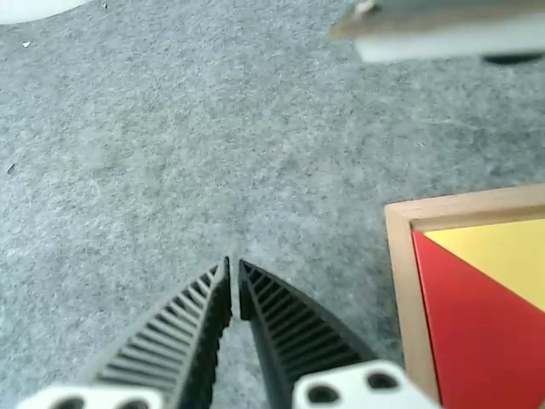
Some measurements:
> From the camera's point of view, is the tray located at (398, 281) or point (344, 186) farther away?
point (344, 186)
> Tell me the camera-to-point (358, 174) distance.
17.6 cm
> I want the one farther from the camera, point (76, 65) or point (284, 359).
point (76, 65)
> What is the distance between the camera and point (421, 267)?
14.2 cm
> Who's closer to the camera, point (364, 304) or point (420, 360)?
point (420, 360)
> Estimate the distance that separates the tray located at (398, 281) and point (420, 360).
2.8 cm
